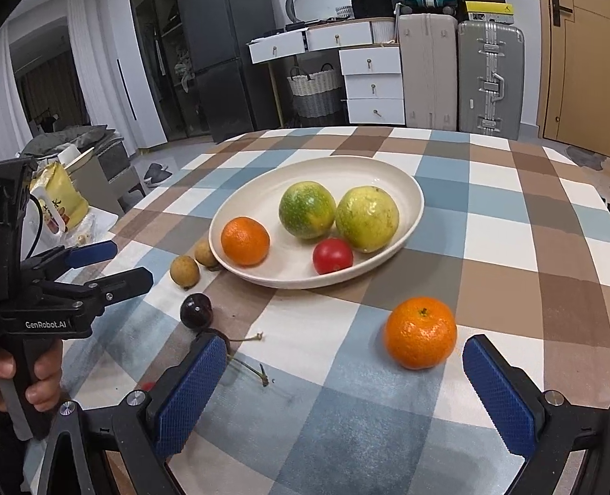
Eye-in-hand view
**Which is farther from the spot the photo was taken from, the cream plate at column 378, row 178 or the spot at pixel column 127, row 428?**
cream plate at column 378, row 178

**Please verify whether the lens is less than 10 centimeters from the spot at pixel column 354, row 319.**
no

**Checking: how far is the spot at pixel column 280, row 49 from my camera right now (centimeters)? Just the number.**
158.1

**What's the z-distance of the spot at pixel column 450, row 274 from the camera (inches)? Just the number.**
8.2

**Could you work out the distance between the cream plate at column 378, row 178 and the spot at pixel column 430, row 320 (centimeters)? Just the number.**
21.2

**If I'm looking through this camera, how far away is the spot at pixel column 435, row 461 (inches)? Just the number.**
4.4

